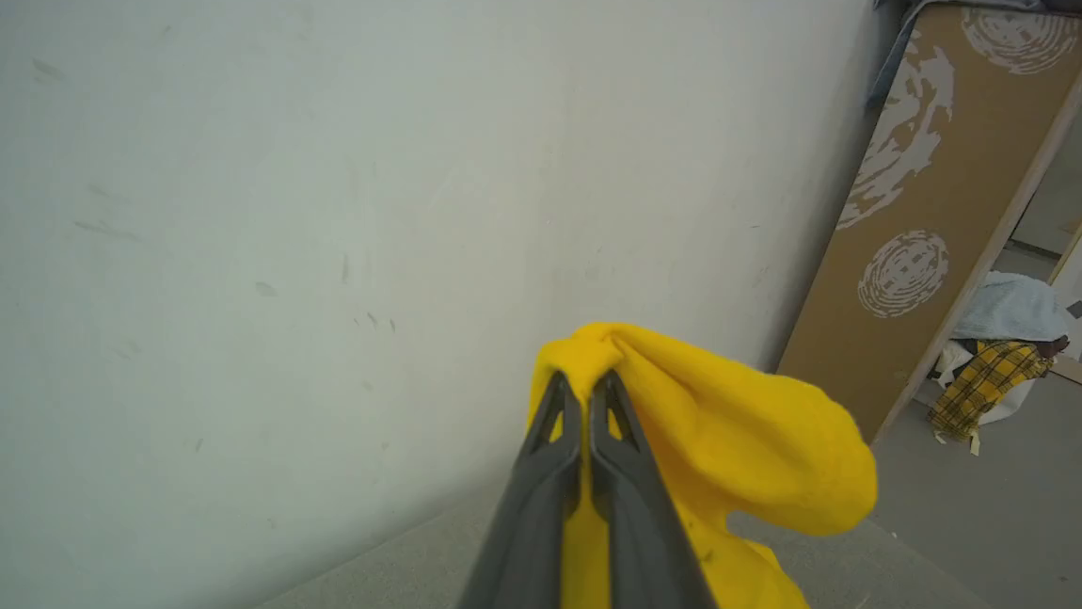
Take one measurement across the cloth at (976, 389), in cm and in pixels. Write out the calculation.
Physical size ~ 32.3 cm
Edges: (934, 428), (1028, 343)
Apparent size = sqrt((1028 - 934)**2 + (428 - 343)**2) = 127 px
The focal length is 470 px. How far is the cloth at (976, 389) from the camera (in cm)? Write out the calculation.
Depth = focal length * physical size / apparent size = 470 * 32.3 / 127 = 119.5 cm
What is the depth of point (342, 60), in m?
0.346
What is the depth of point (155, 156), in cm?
30.1
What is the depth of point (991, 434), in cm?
133.6
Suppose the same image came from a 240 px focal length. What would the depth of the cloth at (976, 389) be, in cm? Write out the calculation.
Depth = focal length * physical size / apparent size = 240 * 32.3 / 127 = 61.0 cm
